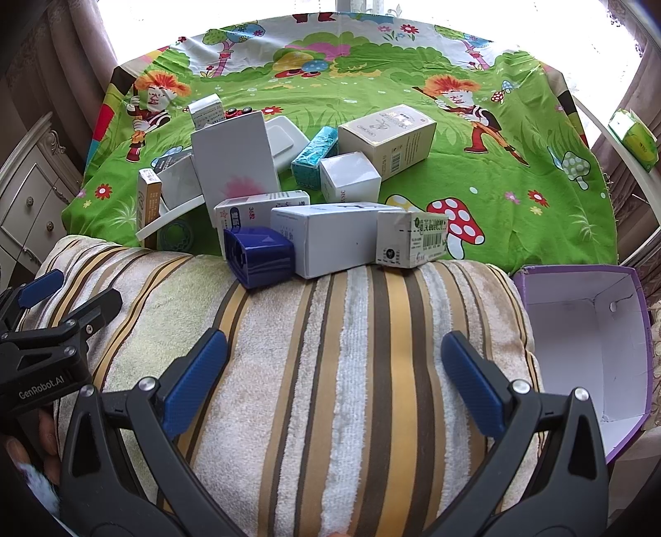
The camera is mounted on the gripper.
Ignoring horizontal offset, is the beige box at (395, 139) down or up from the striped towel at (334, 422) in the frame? up
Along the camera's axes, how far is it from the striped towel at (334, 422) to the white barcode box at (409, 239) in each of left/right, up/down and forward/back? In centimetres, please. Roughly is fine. right by 4 centimetres, up by 7 centimetres, forward by 7 centimetres
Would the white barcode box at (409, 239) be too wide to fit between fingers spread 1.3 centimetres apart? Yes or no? yes
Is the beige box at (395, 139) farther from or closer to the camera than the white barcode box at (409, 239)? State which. farther
